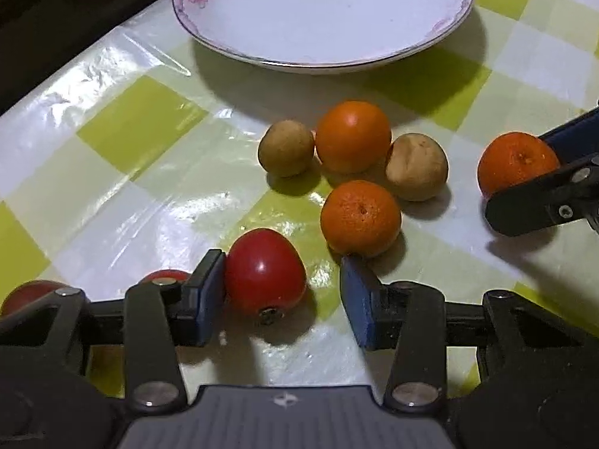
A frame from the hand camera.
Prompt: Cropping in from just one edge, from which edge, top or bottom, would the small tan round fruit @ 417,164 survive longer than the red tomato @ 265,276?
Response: Bottom.

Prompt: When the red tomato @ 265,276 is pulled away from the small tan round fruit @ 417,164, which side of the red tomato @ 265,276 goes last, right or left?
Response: Right.

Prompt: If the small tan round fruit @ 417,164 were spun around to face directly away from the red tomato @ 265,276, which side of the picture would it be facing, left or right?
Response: Right.

